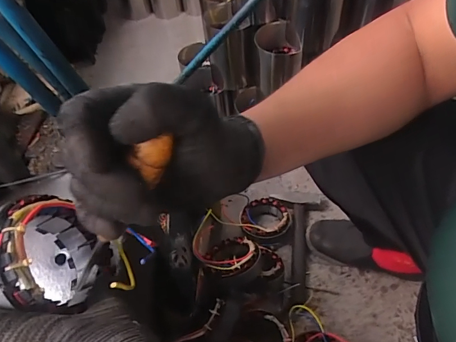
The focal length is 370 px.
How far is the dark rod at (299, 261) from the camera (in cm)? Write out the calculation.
Endpoints: (299, 204), (298, 304)
Physical span ≈ 22.9 cm
Apparent span = sqrt((299 - 298)^2 + (304 - 204)^2) = 100 px
Distance from the camera = focal length * physical span / apparent span = 370 * 22.9 / 100 = 84.7 cm
